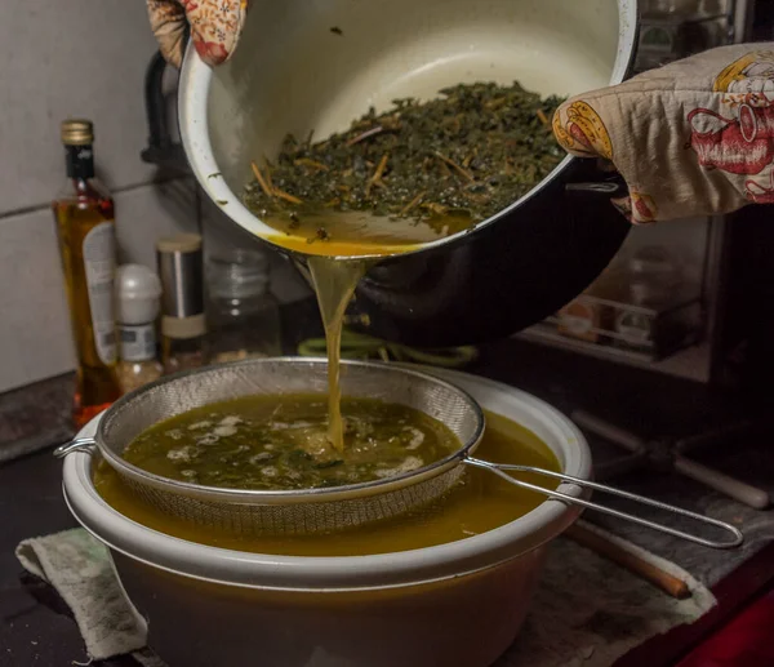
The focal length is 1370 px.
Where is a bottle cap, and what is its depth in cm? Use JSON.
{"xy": [137, 294], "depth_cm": 119.5}
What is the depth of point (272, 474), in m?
0.96
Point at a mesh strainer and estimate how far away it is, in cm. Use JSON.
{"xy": [339, 497], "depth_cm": 86.4}
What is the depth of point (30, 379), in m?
1.24
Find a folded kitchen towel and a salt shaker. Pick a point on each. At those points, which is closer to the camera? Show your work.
Folded kitchen towel: at (552, 631), depth ≈ 92.9 cm
Salt shaker: at (137, 325), depth ≈ 120.8 cm
Depths: 92.9 < 120.8
Closer: folded kitchen towel
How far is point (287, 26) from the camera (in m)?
1.09
